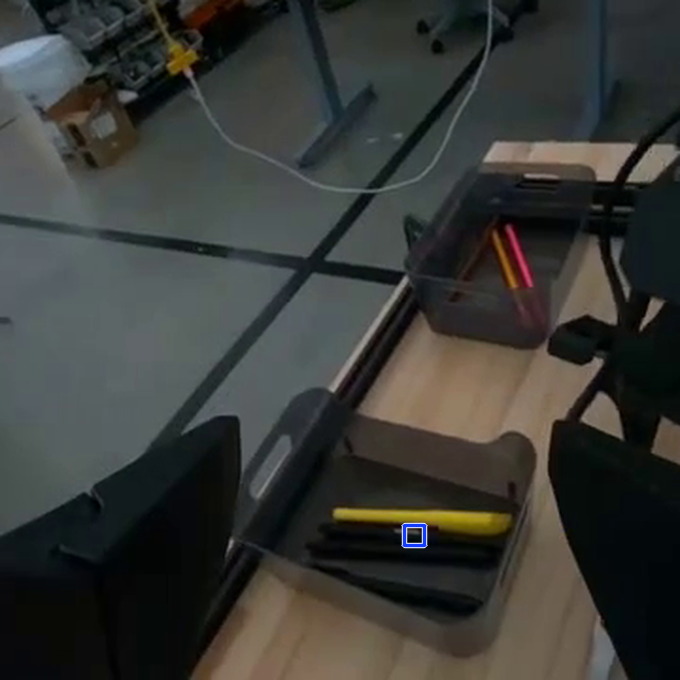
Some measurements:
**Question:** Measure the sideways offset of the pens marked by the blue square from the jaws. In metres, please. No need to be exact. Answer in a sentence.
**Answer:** To be in line with the pens marked by the blue square, the fingertips should slide 0.04 meters to the right.

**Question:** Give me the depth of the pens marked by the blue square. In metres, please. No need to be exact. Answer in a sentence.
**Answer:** The z-distance from the camera to the pens marked by the blue square is 0.46 meters.

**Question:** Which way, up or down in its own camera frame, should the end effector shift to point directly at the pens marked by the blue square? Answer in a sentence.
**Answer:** To be aimed dead at the pens marked by the blue square, I should move in my camera view down.

